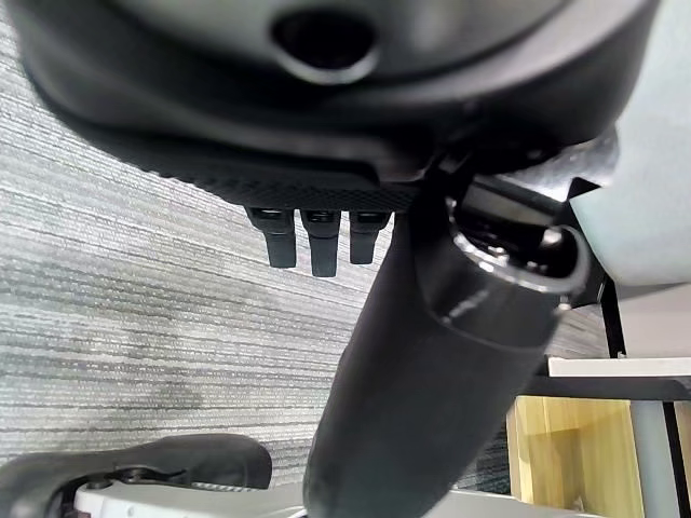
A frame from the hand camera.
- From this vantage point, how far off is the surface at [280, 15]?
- about 1.5 in
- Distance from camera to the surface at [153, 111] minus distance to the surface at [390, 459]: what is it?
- about -1.1 in
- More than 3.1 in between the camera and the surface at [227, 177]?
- no
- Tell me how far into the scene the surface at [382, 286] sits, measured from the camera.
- about 2.7 in
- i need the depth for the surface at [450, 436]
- about 2.7 in
